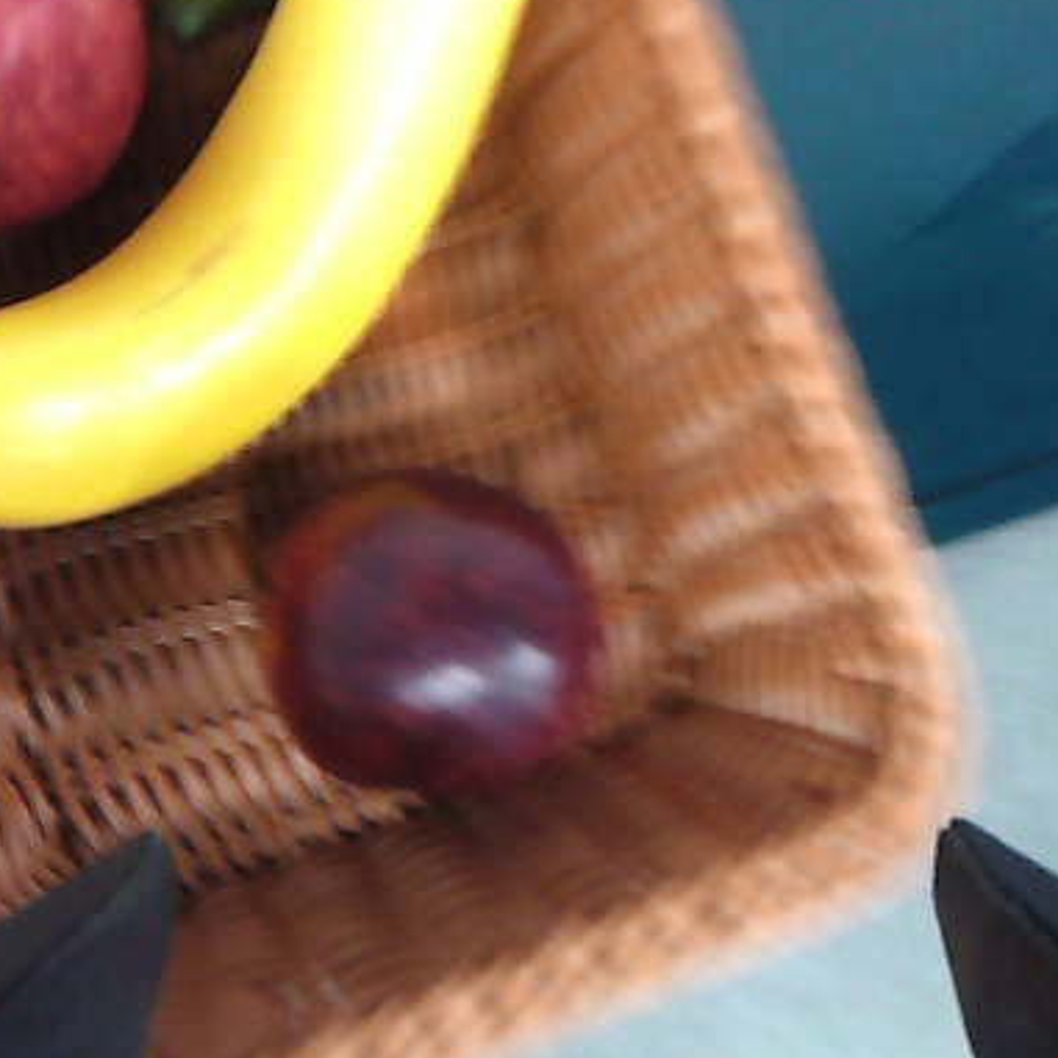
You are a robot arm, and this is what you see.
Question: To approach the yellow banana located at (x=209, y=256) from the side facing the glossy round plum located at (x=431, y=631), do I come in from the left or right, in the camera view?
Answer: right

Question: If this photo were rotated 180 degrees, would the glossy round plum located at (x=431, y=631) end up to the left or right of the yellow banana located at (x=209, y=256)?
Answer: left

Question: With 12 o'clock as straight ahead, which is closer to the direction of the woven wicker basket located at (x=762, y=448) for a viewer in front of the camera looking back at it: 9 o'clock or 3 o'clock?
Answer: 9 o'clock

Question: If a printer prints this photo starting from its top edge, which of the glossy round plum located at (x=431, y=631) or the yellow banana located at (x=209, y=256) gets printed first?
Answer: the yellow banana

